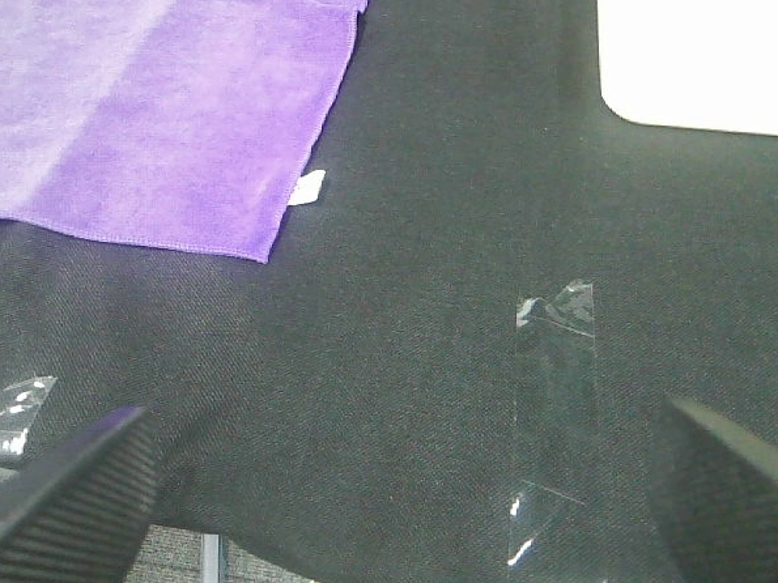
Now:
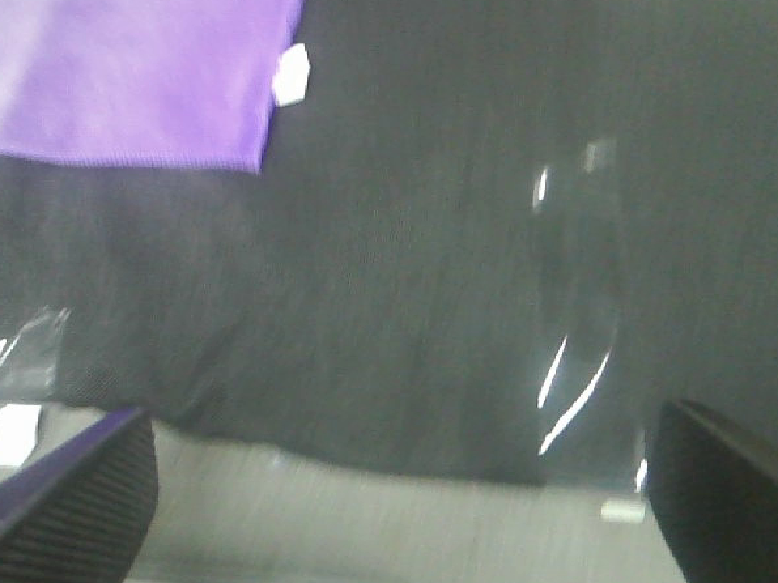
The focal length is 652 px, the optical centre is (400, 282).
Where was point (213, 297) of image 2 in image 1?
[201, 378]
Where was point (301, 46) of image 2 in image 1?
[317, 171]
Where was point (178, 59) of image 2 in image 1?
[208, 165]
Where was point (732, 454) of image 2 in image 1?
on the gripper
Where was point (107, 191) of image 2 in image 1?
[119, 269]
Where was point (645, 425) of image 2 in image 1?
[611, 553]
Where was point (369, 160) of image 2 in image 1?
[369, 270]
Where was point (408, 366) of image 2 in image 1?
[383, 467]
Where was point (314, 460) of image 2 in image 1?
[275, 555]
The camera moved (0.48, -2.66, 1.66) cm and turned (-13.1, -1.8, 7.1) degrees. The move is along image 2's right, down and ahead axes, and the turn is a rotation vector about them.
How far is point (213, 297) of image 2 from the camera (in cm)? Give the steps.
Same point in image 1: (201, 378)
Lens distortion: small
Without the rotation = (201, 378) rotated by (13.1, 1.8, -7.1) degrees = (229, 250)
Disparity in y = 250 - 297 = -47 px
Pixels from centre = 250 - 282 = -32 px
Depth = (focal length · move down - pixels from centre · move ahead) / disparity = (652 · (-2.66) - (-32) · 1.66) / (-47) = (-1734.32 - (-53.12)) / (-47) = -1681.2 / (-47) = 35.8 cm
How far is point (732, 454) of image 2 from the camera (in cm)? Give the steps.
Same point in image 1: it moves with the camera, so can't triangulate
Depth ≈ 9.5 cm
